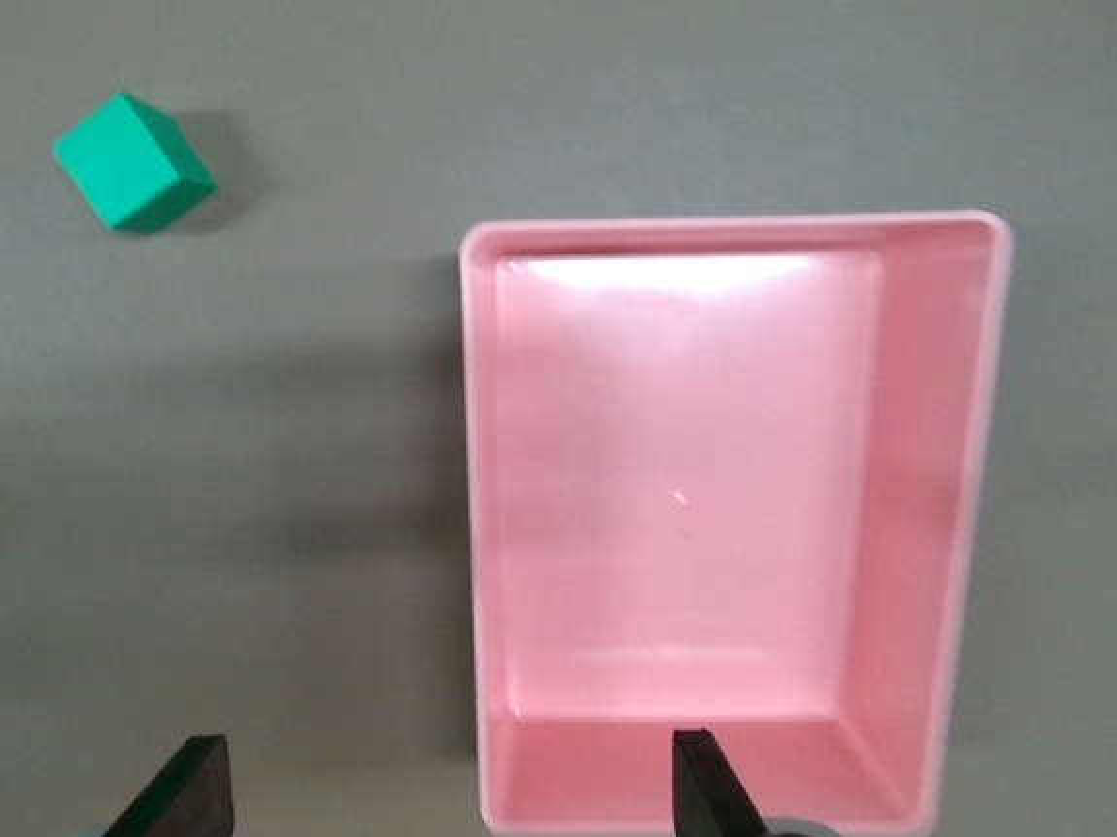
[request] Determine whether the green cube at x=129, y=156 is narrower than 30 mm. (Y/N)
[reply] N.
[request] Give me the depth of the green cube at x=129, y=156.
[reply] 379 mm.
